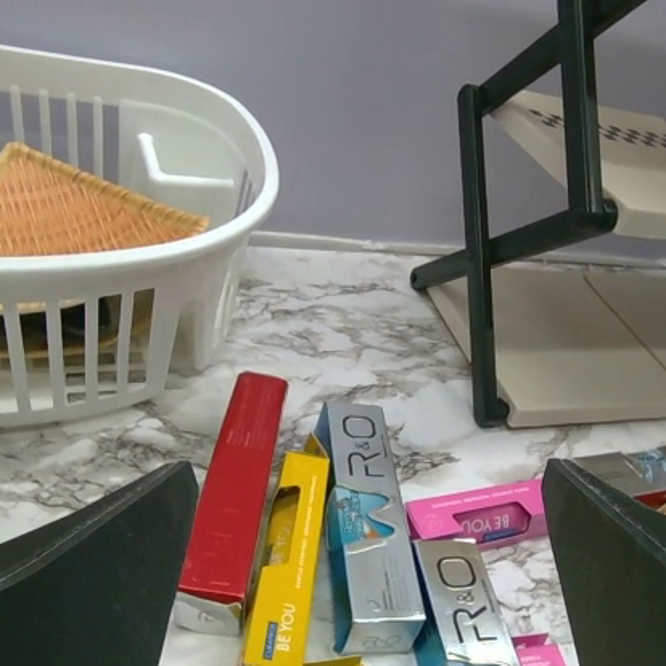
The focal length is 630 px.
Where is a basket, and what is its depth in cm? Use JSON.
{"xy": [28, 338], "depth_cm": 39.9}
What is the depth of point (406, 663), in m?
0.40
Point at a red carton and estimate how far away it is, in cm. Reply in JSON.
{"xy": [232, 502], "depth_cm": 39.9}
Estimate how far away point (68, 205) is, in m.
0.54
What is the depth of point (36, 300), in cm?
36.3
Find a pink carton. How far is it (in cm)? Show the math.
Position in the image: (501, 515)
Opposite edges: (472, 491), (482, 545)
Span in the image = √((482 - 472)² + (545 - 491)²) = 55 px
True span ≈ 4.2 cm
Distance from the camera = focal length · true span / span in the image = 630 · 4.2 / 55 = 48.1 cm
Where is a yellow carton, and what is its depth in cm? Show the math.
Position in the image: (282, 599)
Opposite edges: (260, 571), (312, 582)
Span in the image = √((312 - 260)² + (582 - 571)²) = 53 px
True span ≈ 3.2 cm
Distance from the camera = focal length · true span / span in the image = 630 · 3.2 / 53 = 38.0 cm
